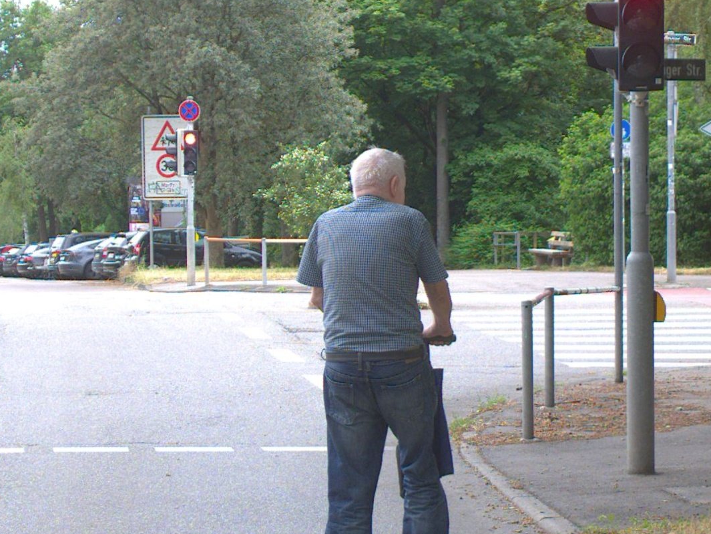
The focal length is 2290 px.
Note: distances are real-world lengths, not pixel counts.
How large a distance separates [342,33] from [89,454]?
3824cm

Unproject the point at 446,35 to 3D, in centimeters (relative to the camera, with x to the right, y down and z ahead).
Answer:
(245, -620, 6183)

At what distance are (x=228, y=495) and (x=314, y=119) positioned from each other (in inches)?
1617

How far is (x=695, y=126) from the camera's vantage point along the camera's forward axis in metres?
47.3

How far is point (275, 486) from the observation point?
44.8 feet

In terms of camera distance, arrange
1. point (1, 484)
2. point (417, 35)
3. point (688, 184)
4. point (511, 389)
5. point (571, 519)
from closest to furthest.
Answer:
1. point (571, 519)
2. point (1, 484)
3. point (511, 389)
4. point (688, 184)
5. point (417, 35)

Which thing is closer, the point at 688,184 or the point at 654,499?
the point at 654,499

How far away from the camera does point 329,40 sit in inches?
2081

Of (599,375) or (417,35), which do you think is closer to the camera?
(599,375)

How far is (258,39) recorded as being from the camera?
2124 inches

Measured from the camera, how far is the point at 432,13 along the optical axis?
62.1 meters

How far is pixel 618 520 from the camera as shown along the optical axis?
1171 cm

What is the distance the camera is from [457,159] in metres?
63.8

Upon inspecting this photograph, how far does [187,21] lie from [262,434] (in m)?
36.7

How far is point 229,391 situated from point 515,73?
4337 centimetres

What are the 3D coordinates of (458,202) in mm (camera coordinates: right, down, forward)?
(2889, -1790, 63823)

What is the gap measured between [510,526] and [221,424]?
577cm

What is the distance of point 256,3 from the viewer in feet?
170

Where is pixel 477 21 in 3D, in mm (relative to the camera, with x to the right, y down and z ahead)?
(3277, -6589, 61853)

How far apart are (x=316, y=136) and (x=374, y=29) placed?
287 cm

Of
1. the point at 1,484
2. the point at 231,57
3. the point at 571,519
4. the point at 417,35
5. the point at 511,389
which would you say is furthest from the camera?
the point at 417,35

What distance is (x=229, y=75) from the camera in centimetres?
5267

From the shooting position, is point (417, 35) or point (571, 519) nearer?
point (571, 519)
